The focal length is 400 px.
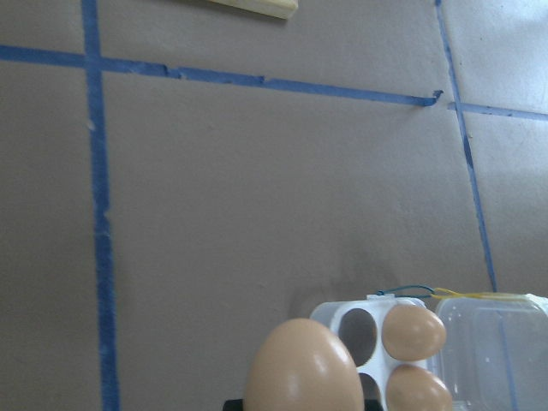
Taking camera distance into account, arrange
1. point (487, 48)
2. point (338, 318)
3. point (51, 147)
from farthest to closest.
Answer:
point (487, 48), point (338, 318), point (51, 147)

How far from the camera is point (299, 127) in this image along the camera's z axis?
1.127ft

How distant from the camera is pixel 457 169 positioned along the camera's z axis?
0.448m

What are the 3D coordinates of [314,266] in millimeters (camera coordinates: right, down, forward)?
(33, 48, 326)

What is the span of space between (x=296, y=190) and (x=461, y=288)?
8.64 inches

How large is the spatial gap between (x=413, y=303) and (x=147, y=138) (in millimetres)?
245

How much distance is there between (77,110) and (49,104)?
16 mm

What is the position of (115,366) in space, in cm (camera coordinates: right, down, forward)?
(-9.6, 9.5, 24.0)

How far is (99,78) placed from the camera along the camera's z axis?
26.5 cm

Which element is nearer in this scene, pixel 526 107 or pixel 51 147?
pixel 51 147

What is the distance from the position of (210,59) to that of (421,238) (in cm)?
26.0

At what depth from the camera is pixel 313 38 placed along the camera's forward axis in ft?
1.216

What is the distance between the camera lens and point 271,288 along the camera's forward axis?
0.302 m

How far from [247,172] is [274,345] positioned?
17.3 cm

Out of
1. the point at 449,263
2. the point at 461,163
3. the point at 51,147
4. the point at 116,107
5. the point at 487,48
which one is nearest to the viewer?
the point at 51,147

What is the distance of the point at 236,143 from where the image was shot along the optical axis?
1.013 feet

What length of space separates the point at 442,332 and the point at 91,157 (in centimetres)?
28.1

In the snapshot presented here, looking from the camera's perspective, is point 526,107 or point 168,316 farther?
point 526,107

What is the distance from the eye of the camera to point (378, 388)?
30.4 centimetres

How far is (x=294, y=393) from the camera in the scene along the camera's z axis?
0.468 ft

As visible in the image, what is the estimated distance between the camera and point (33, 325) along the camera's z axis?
22.2 cm

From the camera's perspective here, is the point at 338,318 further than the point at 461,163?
No

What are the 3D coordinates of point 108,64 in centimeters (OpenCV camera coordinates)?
(-11.2, -9.7, 26.9)
